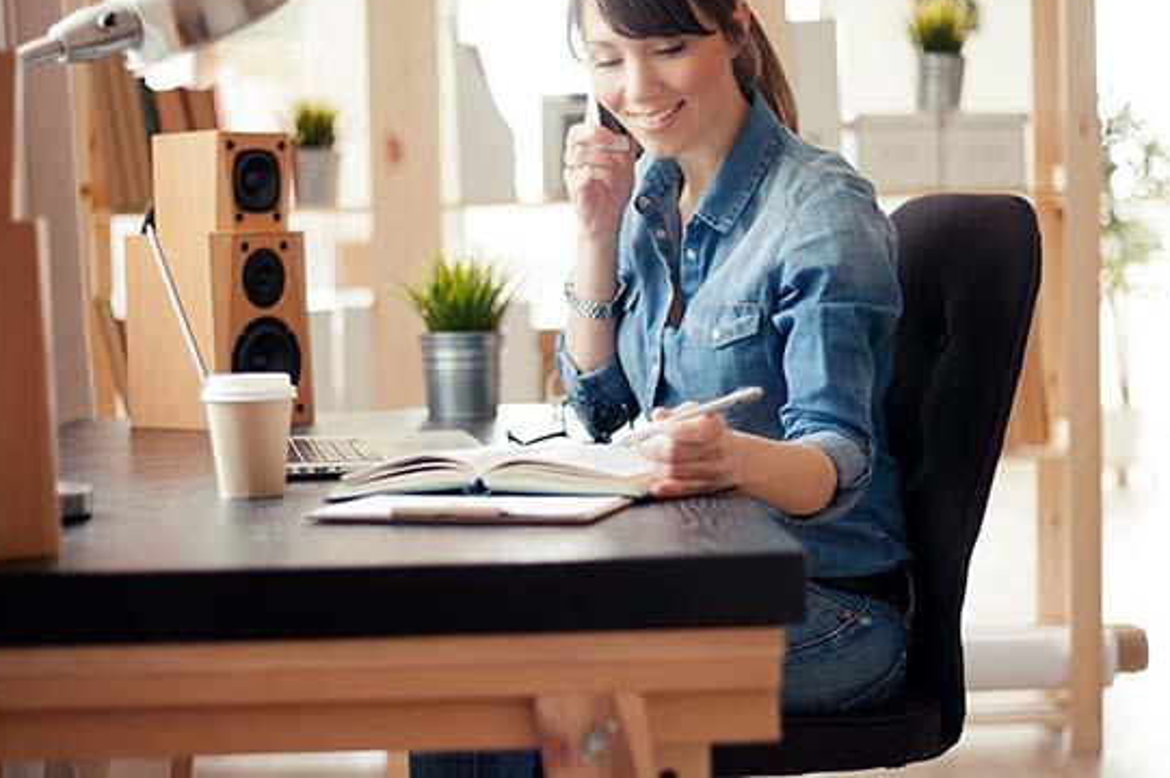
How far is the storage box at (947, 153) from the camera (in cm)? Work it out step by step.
Opposite edges: (846, 155), (1029, 150)
Real size ≈ 36.4 cm
Size in the image = √((1029 − 846)² + (155 − 150)²) = 183 px
Focal length ≈ 1820 px
Depth = focal length × real size / size in the image = 1820 × 36.4 / 183 = 362.0 cm
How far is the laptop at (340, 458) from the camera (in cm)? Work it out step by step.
Opposite edges: (287, 458), (383, 458)
Real size ≈ 9.9 cm
Size in the image = 383 − 287 = 96 px
Depth = focal length × real size / size in the image = 1820 × 9.9 / 96 = 187.7 cm
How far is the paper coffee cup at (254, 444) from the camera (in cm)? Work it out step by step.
Opposite edges: (248, 373), (248, 500)
Real size ≈ 10.9 cm
Size in the image = 500 − 373 = 127 px
Depth = focal length × real size / size in the image = 1820 × 10.9 / 127 = 156.2 cm
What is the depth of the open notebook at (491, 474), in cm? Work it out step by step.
Opposite edges: (346, 474), (654, 472)
Real size ≈ 26.0 cm
Size in the image = √((654 − 346)² + (474 − 472)²) = 308 px
Depth = focal length × real size / size in the image = 1820 × 26.0 / 308 = 153.6 cm
